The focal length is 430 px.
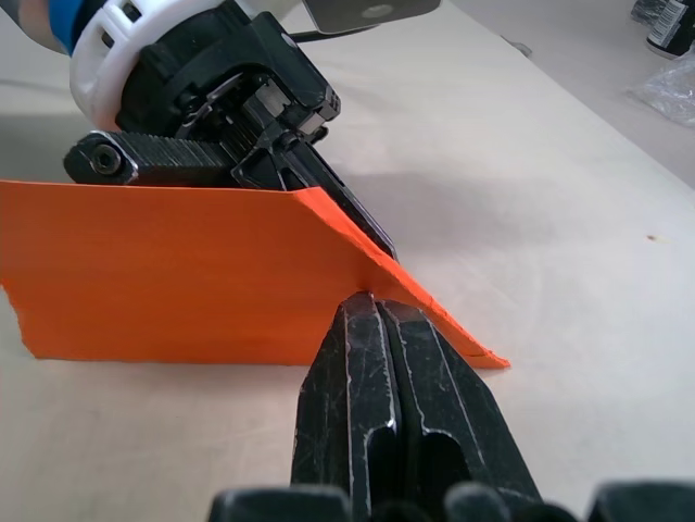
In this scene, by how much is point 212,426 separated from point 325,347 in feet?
0.195

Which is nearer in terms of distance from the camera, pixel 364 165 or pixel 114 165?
pixel 114 165

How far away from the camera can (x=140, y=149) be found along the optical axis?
0.091 metres

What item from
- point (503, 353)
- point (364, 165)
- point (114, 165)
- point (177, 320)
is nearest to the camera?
point (114, 165)

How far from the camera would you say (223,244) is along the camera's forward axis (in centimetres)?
9.6

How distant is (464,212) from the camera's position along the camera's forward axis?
0.191 meters

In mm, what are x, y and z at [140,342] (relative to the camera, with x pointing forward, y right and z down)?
(116, -57, 23)

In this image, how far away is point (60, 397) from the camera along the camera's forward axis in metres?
0.116

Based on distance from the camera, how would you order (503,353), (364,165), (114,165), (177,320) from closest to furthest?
1. (114,165)
2. (177,320)
3. (503,353)
4. (364,165)

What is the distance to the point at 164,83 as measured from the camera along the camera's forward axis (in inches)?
4.54

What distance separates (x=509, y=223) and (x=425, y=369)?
140 mm

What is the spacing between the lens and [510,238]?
0.183 meters

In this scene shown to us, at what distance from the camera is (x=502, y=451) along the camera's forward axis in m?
0.058

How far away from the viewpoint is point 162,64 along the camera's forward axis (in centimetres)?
11.5

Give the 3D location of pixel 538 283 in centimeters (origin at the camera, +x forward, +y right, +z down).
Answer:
(16.8, 7.6, 1.0)

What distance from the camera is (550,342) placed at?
0.150 meters

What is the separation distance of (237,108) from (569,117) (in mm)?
226

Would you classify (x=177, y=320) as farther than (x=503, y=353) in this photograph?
No

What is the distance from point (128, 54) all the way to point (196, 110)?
0.022 m

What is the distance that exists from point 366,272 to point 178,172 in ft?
0.170

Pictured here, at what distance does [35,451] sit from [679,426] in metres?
0.187

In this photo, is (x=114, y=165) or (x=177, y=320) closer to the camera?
(x=114, y=165)

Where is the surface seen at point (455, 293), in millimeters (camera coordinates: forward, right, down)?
(160, 41, 13)
